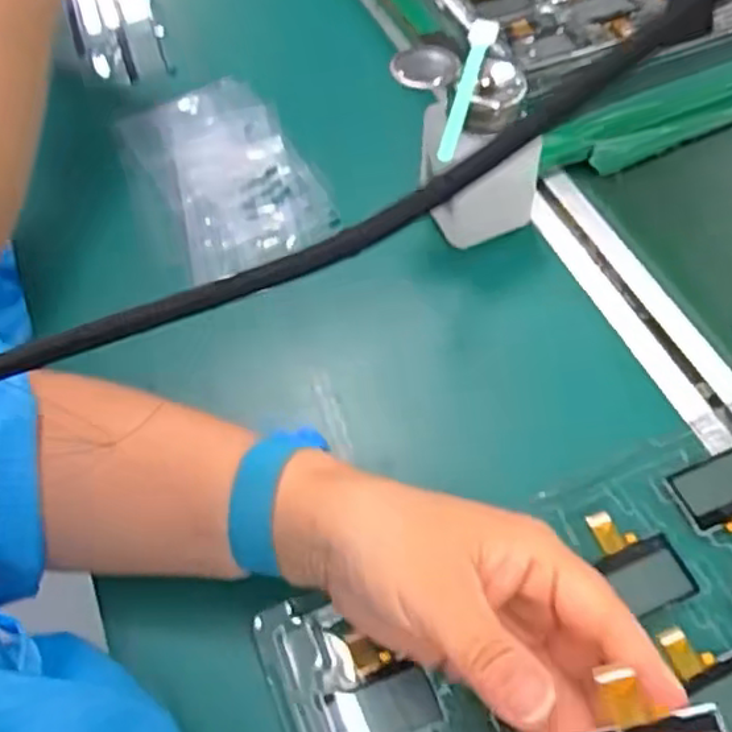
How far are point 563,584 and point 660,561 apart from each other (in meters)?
0.113

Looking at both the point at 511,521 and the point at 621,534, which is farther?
the point at 621,534

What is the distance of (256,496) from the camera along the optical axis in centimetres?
33.7

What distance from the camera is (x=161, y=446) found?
345mm

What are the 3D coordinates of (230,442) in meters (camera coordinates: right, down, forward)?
(-0.059, 0.033, 0.342)

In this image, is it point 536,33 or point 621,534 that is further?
point 536,33

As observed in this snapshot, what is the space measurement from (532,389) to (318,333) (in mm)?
126

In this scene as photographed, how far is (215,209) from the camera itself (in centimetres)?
48.7

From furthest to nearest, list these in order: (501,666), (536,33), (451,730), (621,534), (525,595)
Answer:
(536,33)
(621,534)
(451,730)
(525,595)
(501,666)

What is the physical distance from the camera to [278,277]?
15.9 centimetres

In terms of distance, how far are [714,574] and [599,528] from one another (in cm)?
5.1

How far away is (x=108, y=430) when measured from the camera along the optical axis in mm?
349

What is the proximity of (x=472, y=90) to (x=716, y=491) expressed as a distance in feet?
0.748

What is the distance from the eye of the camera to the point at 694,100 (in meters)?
0.507

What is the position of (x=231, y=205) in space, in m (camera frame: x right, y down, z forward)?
(-0.085, -0.102, 0.487)

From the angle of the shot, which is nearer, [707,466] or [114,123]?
[707,466]

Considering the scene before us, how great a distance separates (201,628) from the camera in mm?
363

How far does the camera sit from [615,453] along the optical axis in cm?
39.1

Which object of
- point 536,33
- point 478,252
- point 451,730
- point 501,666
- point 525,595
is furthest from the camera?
point 536,33

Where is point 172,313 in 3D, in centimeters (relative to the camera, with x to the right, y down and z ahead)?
(-4.0, -1.1, 16.2)

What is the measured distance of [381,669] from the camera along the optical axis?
347 millimetres

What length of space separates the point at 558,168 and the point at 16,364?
1.312ft

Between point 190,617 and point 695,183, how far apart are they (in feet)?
1.281
